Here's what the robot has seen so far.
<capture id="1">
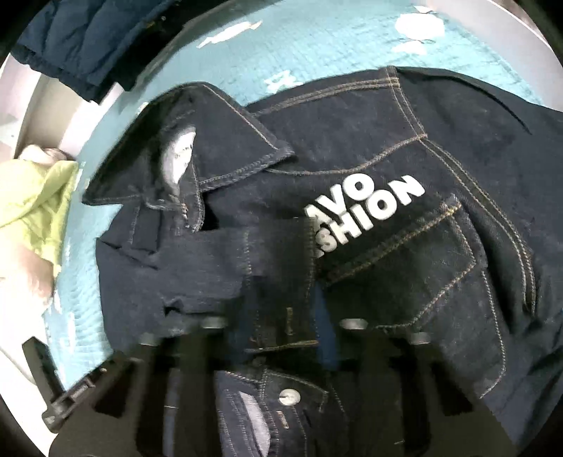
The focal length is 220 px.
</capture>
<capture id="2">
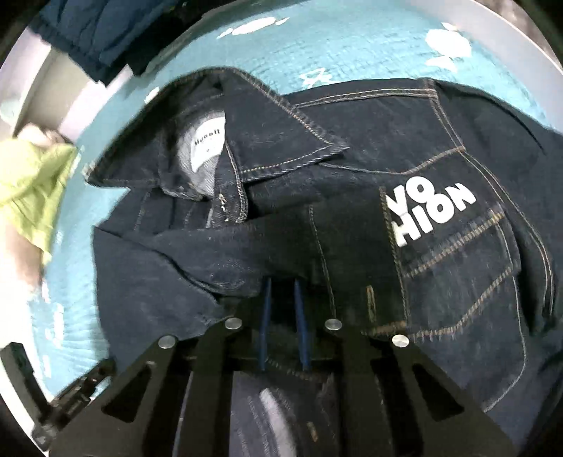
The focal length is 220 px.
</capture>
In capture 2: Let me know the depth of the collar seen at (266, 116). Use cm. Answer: 16.0 centimeters.
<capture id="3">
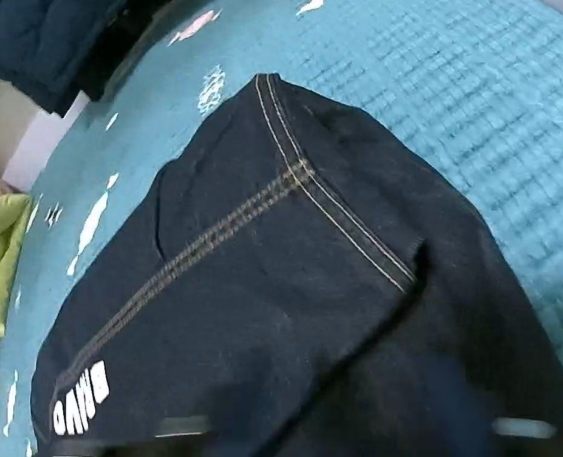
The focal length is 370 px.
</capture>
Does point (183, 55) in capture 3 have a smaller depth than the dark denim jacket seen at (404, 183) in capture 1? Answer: Nope.
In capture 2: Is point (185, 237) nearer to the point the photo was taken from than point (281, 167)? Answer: Nope.
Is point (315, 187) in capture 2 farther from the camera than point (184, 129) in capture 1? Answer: Nope.
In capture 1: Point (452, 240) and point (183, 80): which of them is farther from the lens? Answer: Point (183, 80).
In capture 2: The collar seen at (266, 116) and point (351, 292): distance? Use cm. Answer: 14.5 centimeters.
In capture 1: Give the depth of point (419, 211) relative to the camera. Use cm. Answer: 10.3 centimeters.
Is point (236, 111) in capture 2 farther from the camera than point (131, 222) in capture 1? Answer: Nope.
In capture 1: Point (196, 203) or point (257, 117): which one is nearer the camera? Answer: Point (196, 203).
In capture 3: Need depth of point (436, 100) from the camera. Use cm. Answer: 25.6 centimeters.
